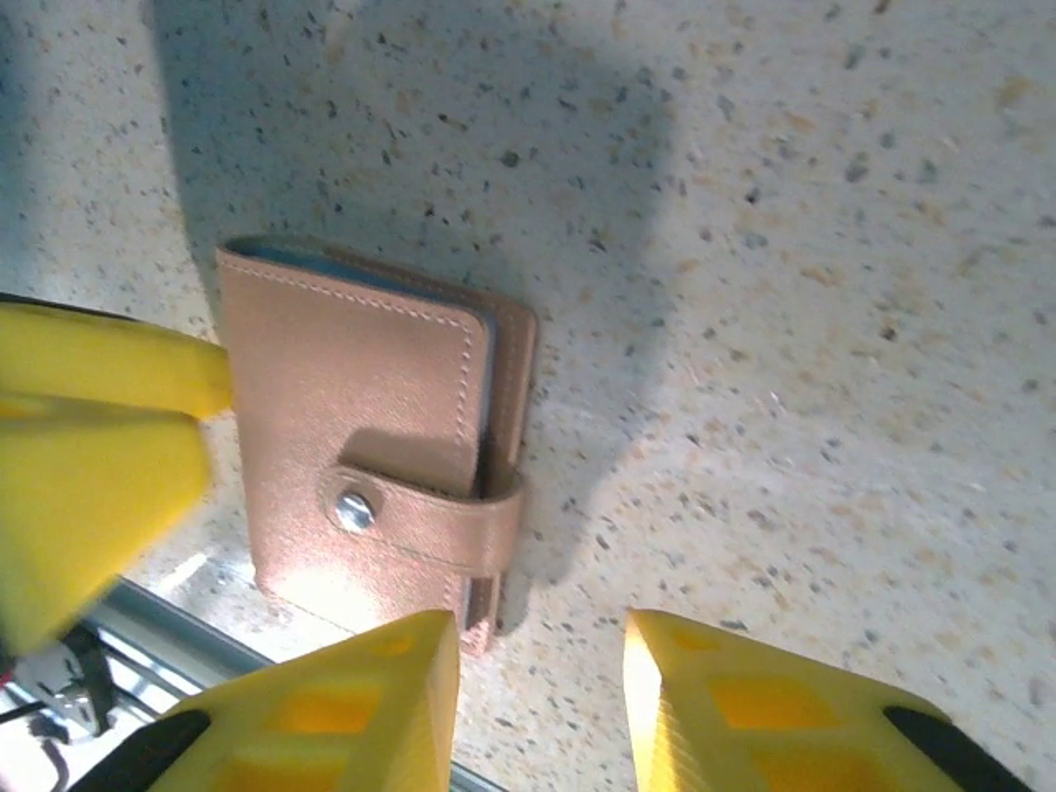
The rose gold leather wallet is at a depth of 14.2 centimeters.
